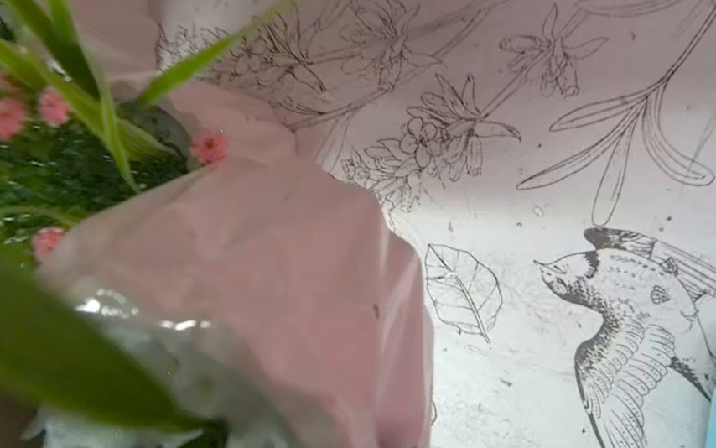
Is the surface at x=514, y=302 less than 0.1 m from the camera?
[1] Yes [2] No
2
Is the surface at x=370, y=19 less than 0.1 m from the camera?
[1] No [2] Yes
1
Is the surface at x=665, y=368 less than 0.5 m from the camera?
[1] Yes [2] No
1
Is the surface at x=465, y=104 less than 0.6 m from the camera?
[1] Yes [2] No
1
